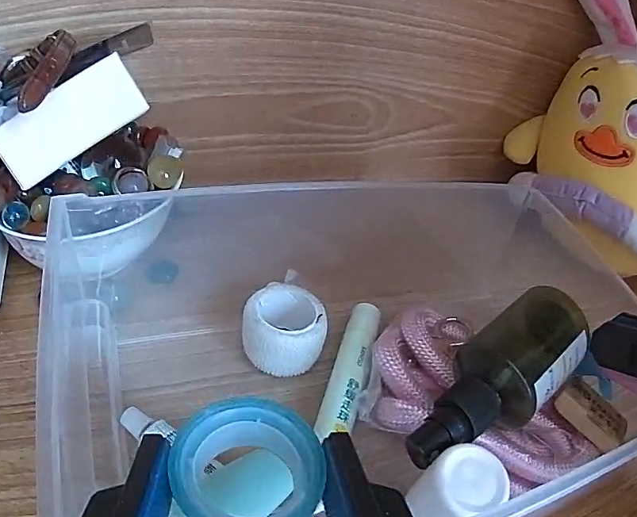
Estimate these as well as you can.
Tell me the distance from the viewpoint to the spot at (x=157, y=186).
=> Around 23.6 centimeters.
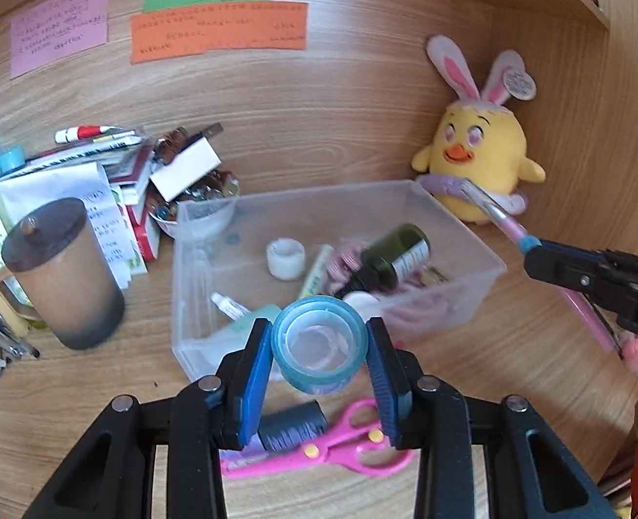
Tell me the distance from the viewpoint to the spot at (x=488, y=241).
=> Around 37.9 centimeters.
